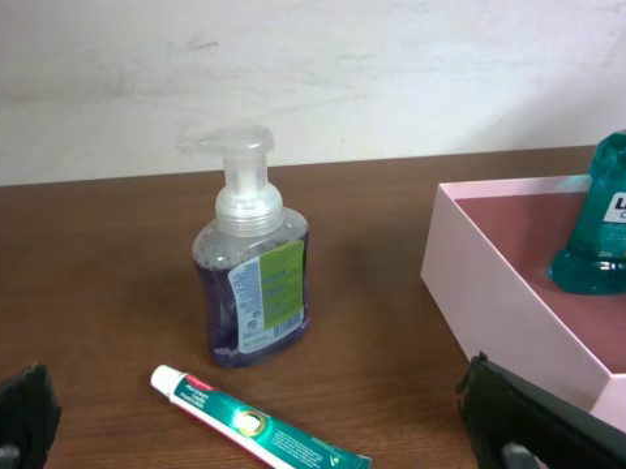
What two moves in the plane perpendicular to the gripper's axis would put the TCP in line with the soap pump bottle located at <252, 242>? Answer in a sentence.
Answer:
To line the gripper up with the soap pump bottle located at <252, 242> in its own frame, it should move 0.6 centimeters to the left and 4.4 centimeters down.
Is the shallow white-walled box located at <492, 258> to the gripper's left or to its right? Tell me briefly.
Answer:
My answer: right.
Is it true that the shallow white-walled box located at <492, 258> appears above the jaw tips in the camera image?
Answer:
Yes.
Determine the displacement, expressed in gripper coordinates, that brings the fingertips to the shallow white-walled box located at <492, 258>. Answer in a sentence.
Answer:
The gripper should go 14.1 centimeters to the right, 5.5 centimeters down and 15.6 centimeters forward.
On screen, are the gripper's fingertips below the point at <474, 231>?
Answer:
Yes.
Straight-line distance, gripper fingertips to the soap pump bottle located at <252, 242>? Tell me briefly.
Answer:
Around 16.3 centimeters, I'd say.
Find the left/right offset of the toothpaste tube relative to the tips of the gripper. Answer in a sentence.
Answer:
It comes to 0.9 centimeters to the right.
